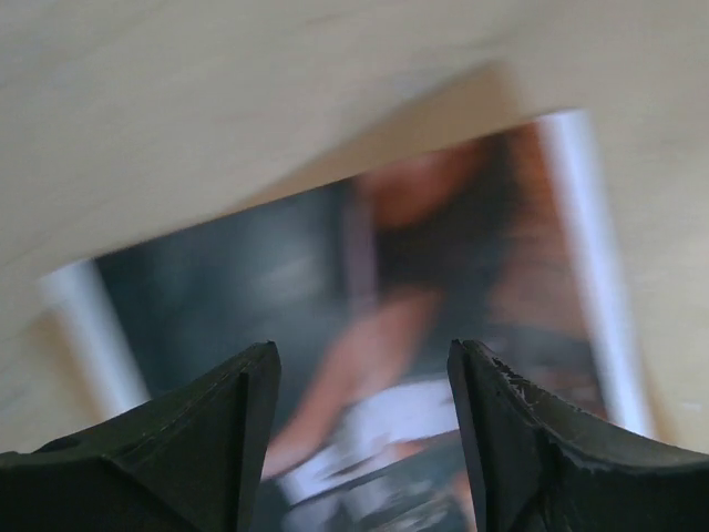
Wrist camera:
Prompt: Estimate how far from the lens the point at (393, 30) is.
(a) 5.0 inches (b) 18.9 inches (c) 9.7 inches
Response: (c)

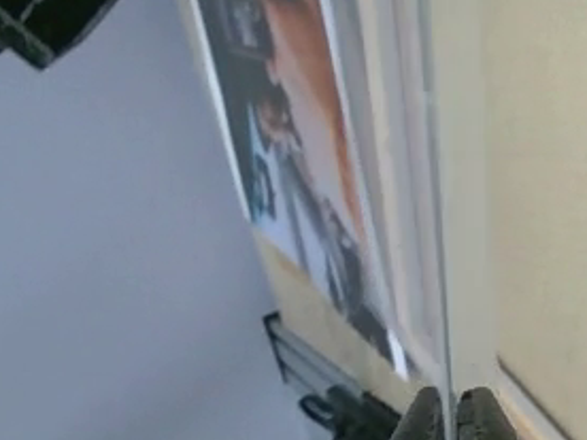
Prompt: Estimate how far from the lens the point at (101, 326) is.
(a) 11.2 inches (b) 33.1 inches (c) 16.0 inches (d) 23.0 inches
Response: (b)

